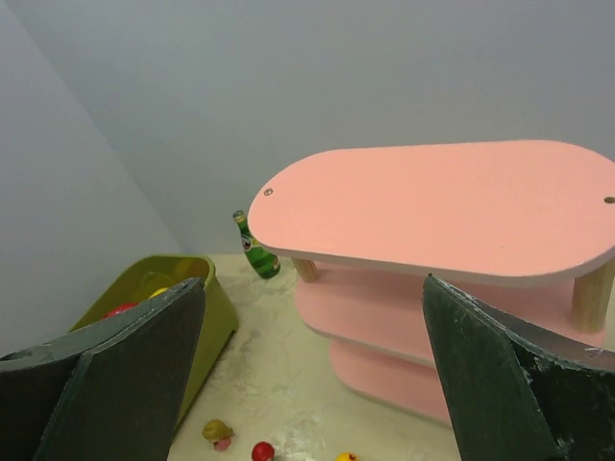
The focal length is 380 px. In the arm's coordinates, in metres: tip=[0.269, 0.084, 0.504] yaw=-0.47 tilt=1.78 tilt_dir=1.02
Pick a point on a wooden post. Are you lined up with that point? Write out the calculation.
Wooden post: pixel (592, 287)
Going straight down, the gripper lands at: (393, 442)
Gap right in the image: about 0.196 m
Gap up in the image: about 0.141 m
Image right, in the arm's axes = (cos(yaw), sin(yaw)) = (cos(-0.47), sin(-0.47)) = (0.892, -0.453)
Image up, in the arm's axes = (-sin(yaw), cos(yaw)) = (0.453, 0.892)
Move = gap right * image right + gap up * image up = 0.196 * (0.892, -0.453) + 0.141 * (0.453, 0.892) = (0.239, 0.037) m
Target = tip + move = (0.269, 0.084) + (0.239, 0.037) = (0.508, 0.121) m
Length of the move = sqrt(0.239^2 + 0.037^2) = 0.242 m
Lined up (within 0.02 m)? 0.242 >= 0.02, so no
